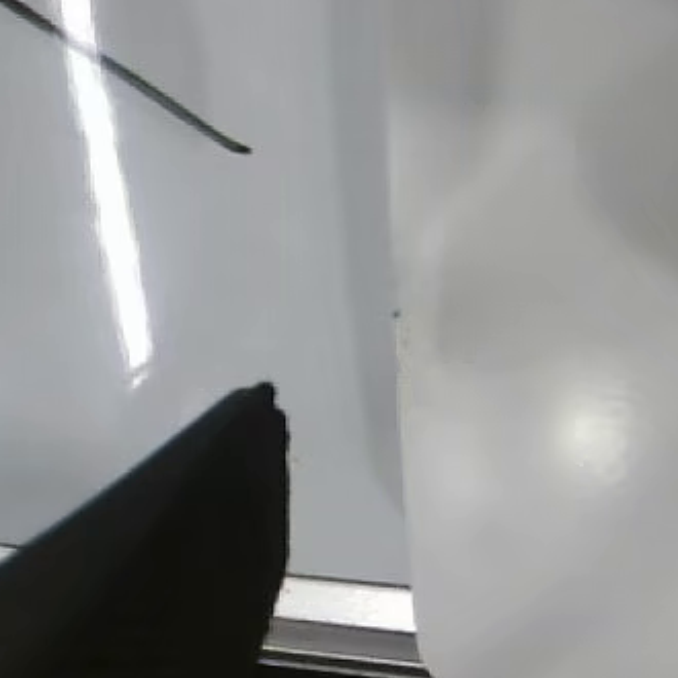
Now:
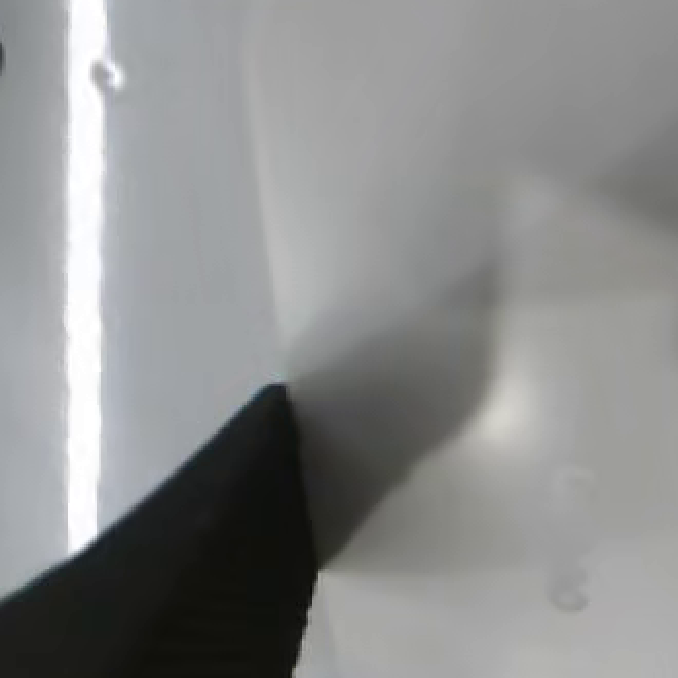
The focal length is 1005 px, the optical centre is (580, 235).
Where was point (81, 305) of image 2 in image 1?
out of view
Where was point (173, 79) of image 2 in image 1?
out of view
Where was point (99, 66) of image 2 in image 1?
out of view
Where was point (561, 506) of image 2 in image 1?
out of view
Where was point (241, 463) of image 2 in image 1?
on the gripper
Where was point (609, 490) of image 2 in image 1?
out of view
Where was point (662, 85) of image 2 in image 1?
out of view
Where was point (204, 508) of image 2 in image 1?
on the gripper
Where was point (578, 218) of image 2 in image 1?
out of view
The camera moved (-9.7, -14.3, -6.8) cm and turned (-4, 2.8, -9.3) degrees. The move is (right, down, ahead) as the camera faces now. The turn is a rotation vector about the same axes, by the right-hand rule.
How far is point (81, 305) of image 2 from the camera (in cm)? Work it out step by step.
Match in image 1: out of view, so can't triangulate
Depth ~ 21.4 cm
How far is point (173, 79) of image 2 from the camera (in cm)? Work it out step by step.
Match in image 1: out of view, so can't triangulate
Depth ~ 18.9 cm
